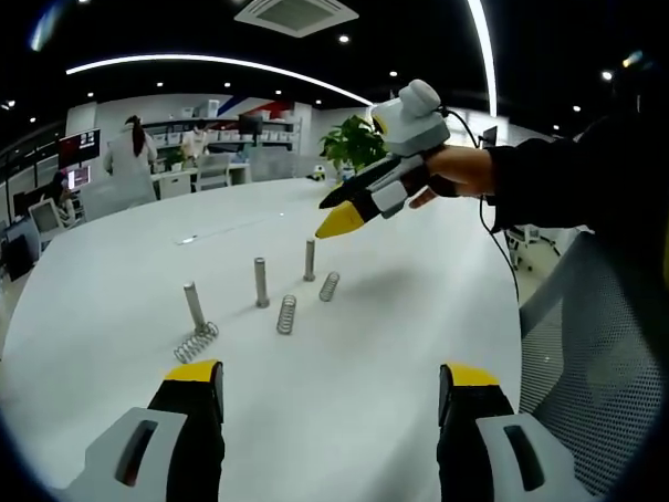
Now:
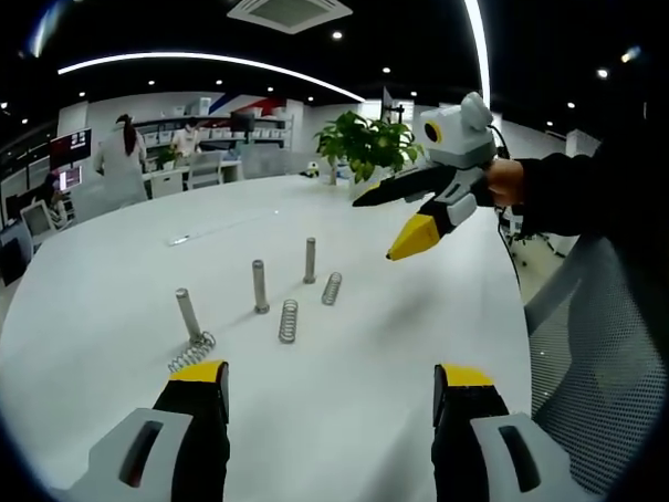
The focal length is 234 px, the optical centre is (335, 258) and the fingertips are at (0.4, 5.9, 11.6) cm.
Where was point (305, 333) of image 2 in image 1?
[303, 327]
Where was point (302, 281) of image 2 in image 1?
[302, 279]
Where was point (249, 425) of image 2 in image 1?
[249, 418]
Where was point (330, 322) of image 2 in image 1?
[327, 318]
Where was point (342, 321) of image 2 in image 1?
[339, 317]
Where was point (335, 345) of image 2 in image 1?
[329, 338]
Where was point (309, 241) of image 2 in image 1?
[308, 242]
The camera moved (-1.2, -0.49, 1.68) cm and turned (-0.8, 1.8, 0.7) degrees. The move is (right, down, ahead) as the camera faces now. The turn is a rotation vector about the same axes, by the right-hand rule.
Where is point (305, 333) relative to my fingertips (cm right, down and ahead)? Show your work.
Match in image 1: (303, 327)
Lens distortion: small
With the camera's turn undone = (303, 327) rotated by (0.8, -1.8, -0.7) degrees = (296, 324)
Parallax in x = 296 − 305 = -9 px, too small to triangulate
Depth by eye ≈ 21.7 cm
Right of the camera ≈ -2.9 cm
Down from the camera ≈ 7.2 cm
From the fingertips = (right, down, depth) − fingertips = (-2.9, 7.2, 21.7) − (0.4, 5.9, 11.6) = (-3.3, 1.3, 10.1) cm
Is that point where the fingertips would close? no
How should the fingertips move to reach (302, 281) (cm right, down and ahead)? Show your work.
Match in image 1: (302, 279)
Lens distortion: small
With the camera's turn undone = (302, 279) rotated by (0.8, -1.8, -0.7) degrees = (295, 276)
Parallax in x = 295 − 302 = -7 px, too small to triangulate
Depth by eye ≈ 30.1 cm
Right of the camera = (x − centre x) × depth / focal length = (302 − 335) × 30.1 / 234 = -4.2 cm
Down from the camera = (y − centre y) × depth / focal length = (281 − 258) × 30.1 / 234 = 3.0 cm
From the fingertips = (right, down, depth) − fingertips = (-4.2, 3.0, 30.1) − (0.4, 5.9, 11.6) = (-4.6, -2.9, 18.5) cm
Is that point where the fingertips would close? no
